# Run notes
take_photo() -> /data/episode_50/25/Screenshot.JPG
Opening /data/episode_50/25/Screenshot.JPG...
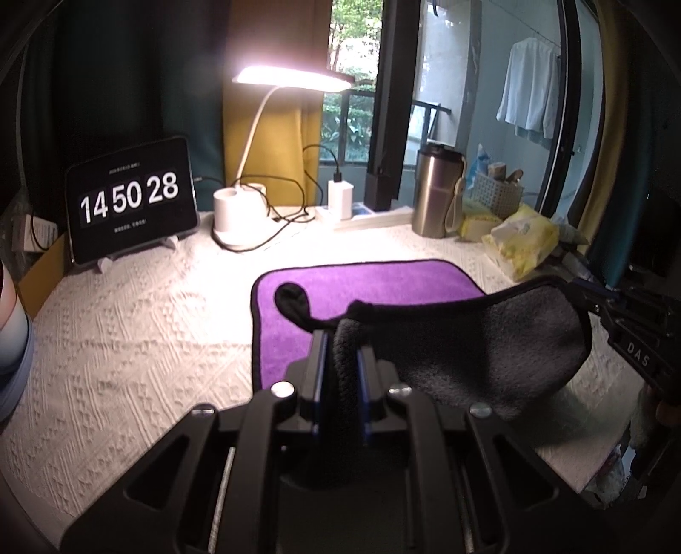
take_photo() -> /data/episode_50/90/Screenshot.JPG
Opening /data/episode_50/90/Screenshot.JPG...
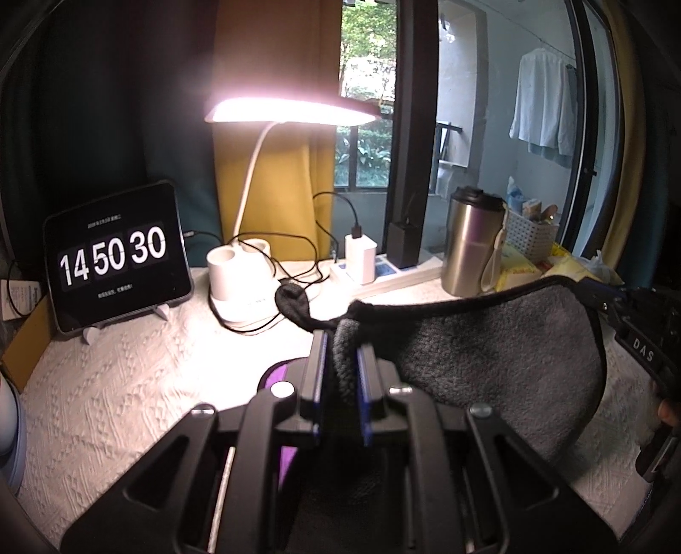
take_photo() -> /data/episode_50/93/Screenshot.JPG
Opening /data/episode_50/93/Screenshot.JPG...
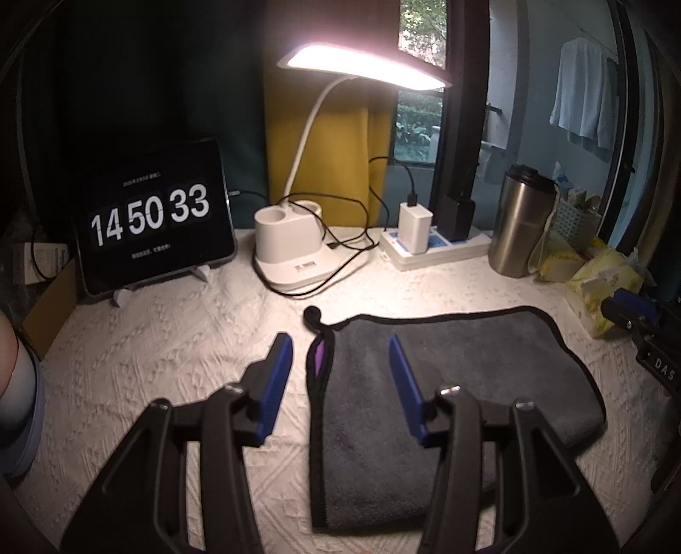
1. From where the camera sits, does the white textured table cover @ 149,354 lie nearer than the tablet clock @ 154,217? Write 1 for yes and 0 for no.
1
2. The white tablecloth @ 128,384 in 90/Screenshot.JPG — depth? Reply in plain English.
Around 0.204 metres.
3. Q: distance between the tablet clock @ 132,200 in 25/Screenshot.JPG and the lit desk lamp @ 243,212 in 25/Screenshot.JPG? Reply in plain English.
About 0.203 metres apart.
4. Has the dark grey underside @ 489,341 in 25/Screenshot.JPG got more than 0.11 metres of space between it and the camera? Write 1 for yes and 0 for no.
1
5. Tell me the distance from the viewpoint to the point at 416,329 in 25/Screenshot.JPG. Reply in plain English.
The point at 416,329 in 25/Screenshot.JPG sits about 0.151 metres away.
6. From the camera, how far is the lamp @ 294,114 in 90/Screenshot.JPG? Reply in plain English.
Looks like 0.177 metres.
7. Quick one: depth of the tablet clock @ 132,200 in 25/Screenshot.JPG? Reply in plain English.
The camera is 0.321 metres from the tablet clock @ 132,200 in 25/Screenshot.JPG.
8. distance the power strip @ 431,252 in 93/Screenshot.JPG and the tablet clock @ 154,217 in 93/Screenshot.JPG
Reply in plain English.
I'd say 0.391 metres.
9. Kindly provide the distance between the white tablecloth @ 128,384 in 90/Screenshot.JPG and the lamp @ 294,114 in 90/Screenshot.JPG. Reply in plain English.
About 0.323 metres.
